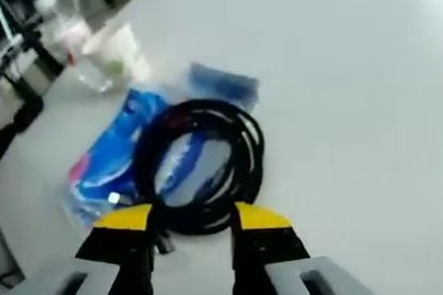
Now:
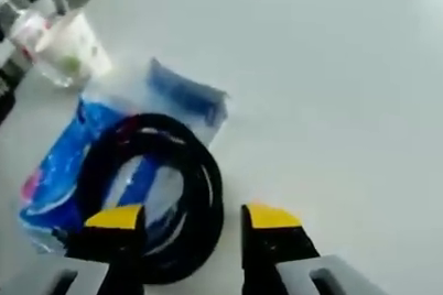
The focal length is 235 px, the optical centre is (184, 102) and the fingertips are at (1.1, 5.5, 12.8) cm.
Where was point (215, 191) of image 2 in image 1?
[257, 158]
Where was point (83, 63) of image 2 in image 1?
[126, 67]
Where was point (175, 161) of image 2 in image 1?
[223, 133]
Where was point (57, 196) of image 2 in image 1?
[113, 170]
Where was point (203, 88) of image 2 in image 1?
[240, 78]
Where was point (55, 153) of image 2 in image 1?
[105, 138]
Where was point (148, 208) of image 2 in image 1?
[196, 175]
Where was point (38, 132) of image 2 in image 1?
[77, 127]
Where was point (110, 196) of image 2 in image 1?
[163, 168]
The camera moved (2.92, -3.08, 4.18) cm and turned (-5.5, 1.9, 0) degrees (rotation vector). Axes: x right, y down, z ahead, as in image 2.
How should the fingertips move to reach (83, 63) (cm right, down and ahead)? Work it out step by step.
In image 1: (126, 67)
Lens distortion: too large to triangulate
Depth by eye ≈ 23.7 cm
Right of the camera ≈ -11.1 cm
Down from the camera ≈ -4.3 cm
From the fingertips = (right, down, depth) − fingertips = (-11.1, -4.3, 23.7) − (1.1, 5.5, 12.8) = (-12.2, -9.8, 10.9) cm
Is that point where the fingertips would close? no
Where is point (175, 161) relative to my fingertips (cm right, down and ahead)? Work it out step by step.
In image 1: (223, 133)
Lens distortion: small
Corrected for the turn = (223, 133) rotated by (5.5, -1.9, 0) degrees = (215, 110)
Shift in y = 110 − 161 = -51 px
Pixels from centre = 110 − 102 = 8 px
Depth = (focal length × move down − pixels from centre × move ahead) ÷ shift = (235 × (-3.08) − 8 × 4.18) ÷ (-51) = (-723.8 − 33.44) ÷ (-51) = -757.24 ÷ (-51) = 14.8 cm
Right of the camera = (x − centre x) × depth ÷ focal length = (175 − 184) × 14.8 ÷ 235 = -0.6 cm
Down from the camera = (y − centre y) × depth ÷ focal length = (161 − 102) × 14.8 ÷ 235 = 3.7 cm
From the fingertips = (right, down, depth) − fingertips = (-0.6, 3.7, 14.8) − (1.1, 5.5, 12.8) = (-1.7, -1.8, 2.0) cm
Is that point where the fingertips would close? no
